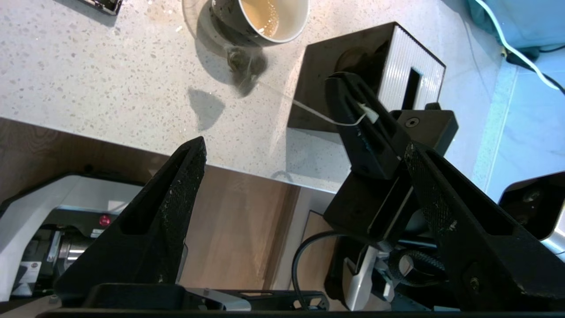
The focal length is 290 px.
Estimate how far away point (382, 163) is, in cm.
19.1
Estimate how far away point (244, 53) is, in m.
0.388
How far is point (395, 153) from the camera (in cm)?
19.3
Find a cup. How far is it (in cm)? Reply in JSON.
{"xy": [256, 32], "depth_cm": 28.6}
